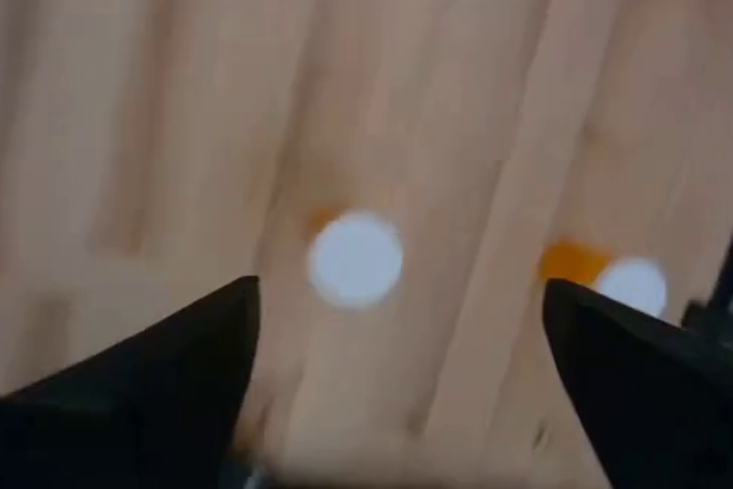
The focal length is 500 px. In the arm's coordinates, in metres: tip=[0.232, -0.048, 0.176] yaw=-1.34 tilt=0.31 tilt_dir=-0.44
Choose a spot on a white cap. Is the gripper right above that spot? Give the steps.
White cap: pixel (355, 258)
Spot straight below the gripper: (337, 232)
Error right in the image ≈ 0.008 m
Error up in the image ≈ -0.012 m
Image right, in the arm's axes = (cos(yaw), sin(yaw)) = (cos(-1.34), sin(-1.34)) = (0.229, -0.973)
Image up, in the arm's axes = (-sin(yaw), cos(yaw)) = (0.973, 0.229)
Move = error right × image right + error up × image up = 0.008 × (0.229, -0.973) + (-0.012) × (0.973, 0.229) = (-0.010, -0.011) m
Goal = tip + move = (0.232, -0.048) + (-0.010, -0.011) = (0.222, -0.059) m
Distance to move = √((-0.010)² + (-0.011)²) = 0.015 m
Lined up (within 0.02 m)? 0.015 < 0.02, so yes
